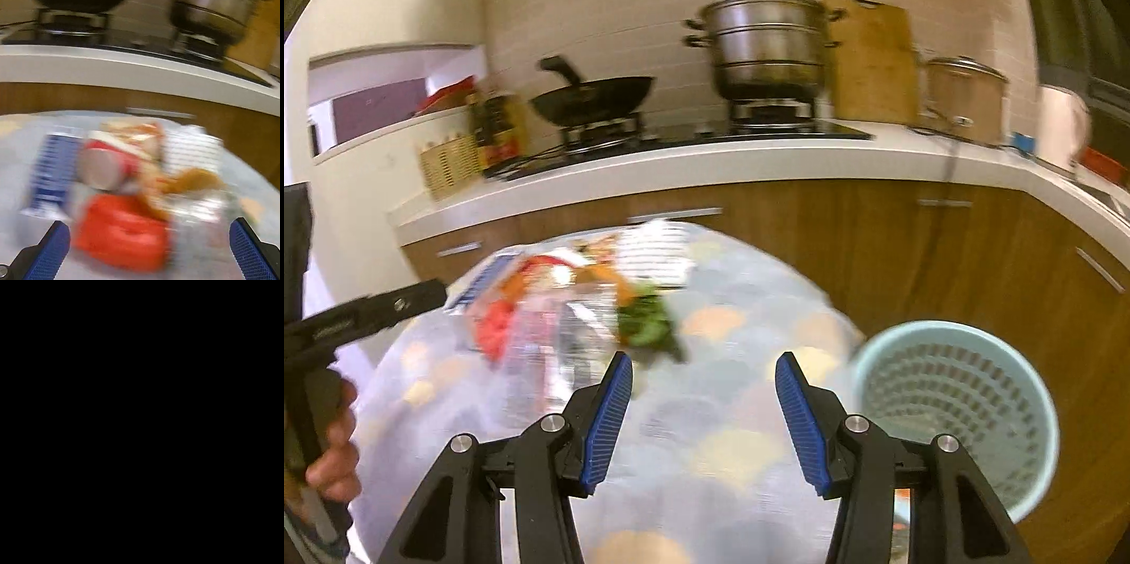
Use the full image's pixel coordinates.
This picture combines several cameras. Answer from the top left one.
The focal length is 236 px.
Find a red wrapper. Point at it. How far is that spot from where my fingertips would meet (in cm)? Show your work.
Where the fingertips would meet: at (149, 222), depth ≈ 13.1 cm
Red wrapper: at (121, 237), depth ≈ 19.2 cm
Forward = object depth - fingertip depth = 19.2 - 13.1 = 6.1 cm
Right of the fingertips ≈ -2.4 cm
Down from the fingertips ≈ 3.0 cm
Distance = sqrt(forward^2 + right^2 + down^2) = sqrt(6.1^2 + (-2.4)^2 + 3.0^2) = 7.2 cm
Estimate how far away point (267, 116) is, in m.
0.572
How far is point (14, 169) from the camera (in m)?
0.262
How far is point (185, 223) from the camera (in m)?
0.203
